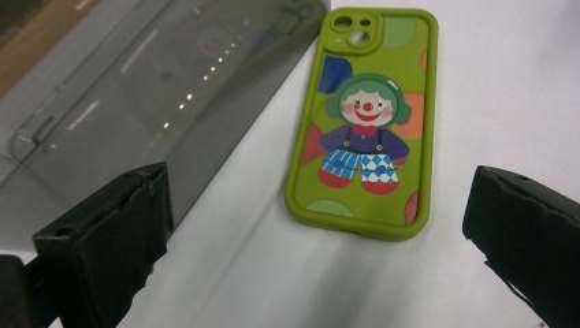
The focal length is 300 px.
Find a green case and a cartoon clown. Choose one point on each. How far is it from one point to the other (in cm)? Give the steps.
Green case: pixel (359, 181), depth ≈ 16.0 cm
Cartoon clown: pixel (361, 146), depth ≈ 16.7 cm
Difference across the image ≈ 1.9 cm
Depth difference = 16.7 − 16.0 = 0.7 cm
Total distance = √(difference across the image² + depth difference²) = √(1.9² + 0.7²) = 2.0 cm
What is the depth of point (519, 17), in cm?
19.5
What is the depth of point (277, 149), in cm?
18.7
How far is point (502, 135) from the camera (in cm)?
16.8
